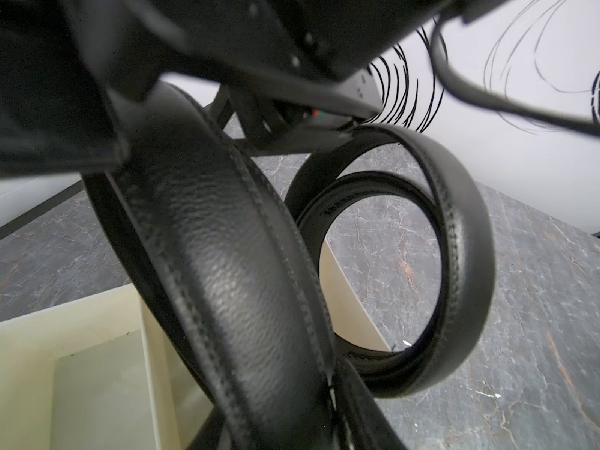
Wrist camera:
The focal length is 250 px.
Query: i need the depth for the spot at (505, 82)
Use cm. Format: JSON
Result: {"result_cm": 40.6}
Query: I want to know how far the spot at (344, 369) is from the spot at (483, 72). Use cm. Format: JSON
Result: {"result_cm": 50.8}
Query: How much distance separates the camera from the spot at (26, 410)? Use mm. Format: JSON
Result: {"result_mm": 149}
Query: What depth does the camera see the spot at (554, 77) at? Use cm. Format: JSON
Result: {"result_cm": 38.0}
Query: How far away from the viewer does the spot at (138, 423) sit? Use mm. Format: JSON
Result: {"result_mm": 174}
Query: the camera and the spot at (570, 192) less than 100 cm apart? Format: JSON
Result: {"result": true}
